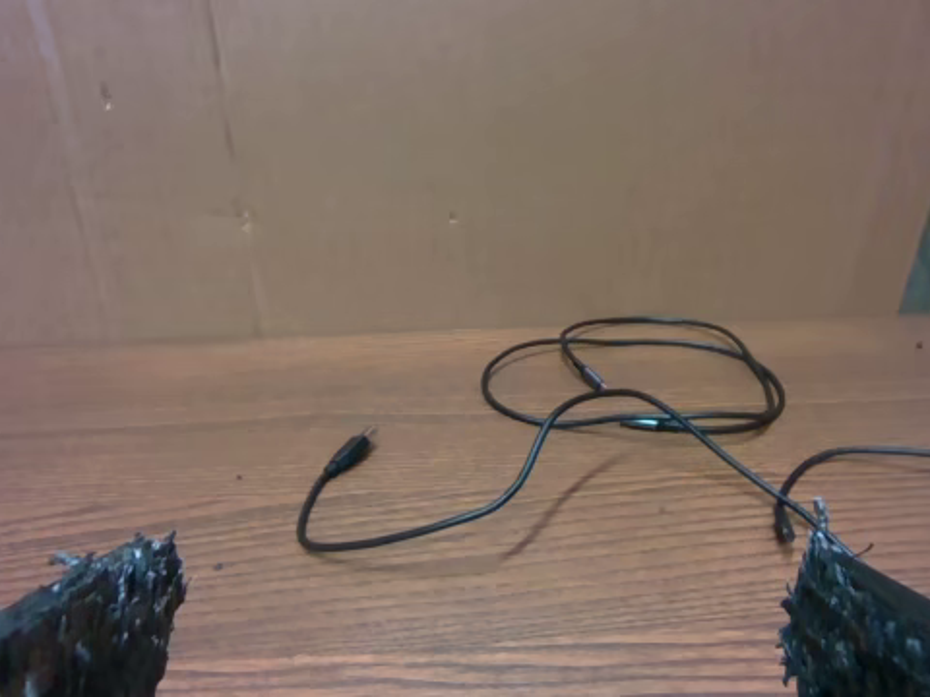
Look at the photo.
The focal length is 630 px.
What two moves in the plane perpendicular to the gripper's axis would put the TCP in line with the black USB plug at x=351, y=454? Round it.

Left by 10 cm / down by 18 cm

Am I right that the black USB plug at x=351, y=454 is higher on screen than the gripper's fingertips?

Yes

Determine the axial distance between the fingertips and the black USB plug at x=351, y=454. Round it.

Around 29 cm

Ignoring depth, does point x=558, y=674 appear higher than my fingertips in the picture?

No

